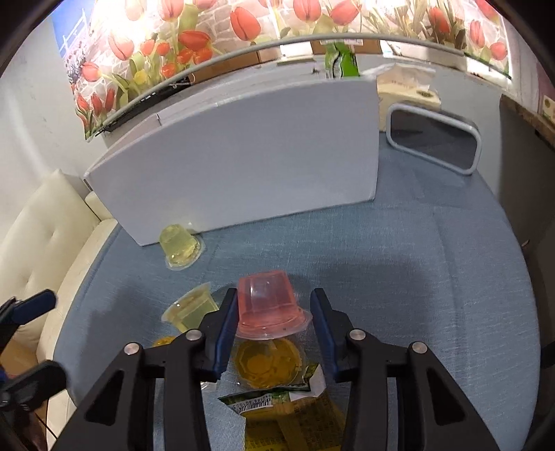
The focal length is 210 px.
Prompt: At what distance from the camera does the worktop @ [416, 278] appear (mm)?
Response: 133 millimeters

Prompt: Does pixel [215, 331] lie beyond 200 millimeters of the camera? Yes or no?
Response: No

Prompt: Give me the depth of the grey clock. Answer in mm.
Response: Not in this picture

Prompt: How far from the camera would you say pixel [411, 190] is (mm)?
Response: 189 millimeters

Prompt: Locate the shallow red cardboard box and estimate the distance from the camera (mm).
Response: Not in frame

